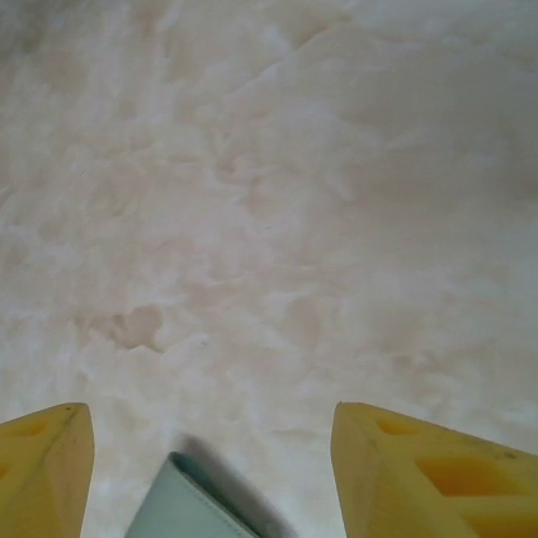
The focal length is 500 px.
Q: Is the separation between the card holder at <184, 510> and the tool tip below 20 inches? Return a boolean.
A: True
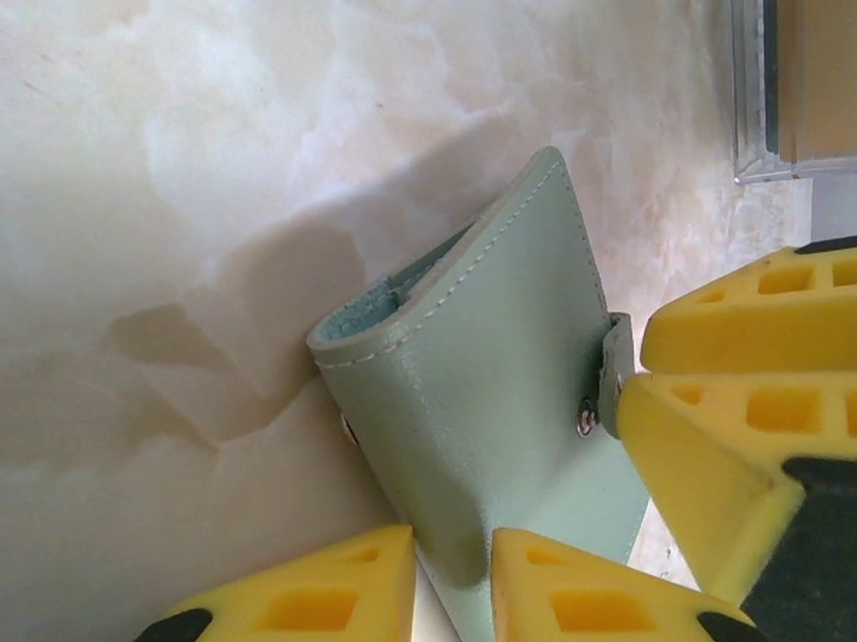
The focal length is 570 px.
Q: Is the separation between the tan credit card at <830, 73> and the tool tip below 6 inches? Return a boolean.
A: False
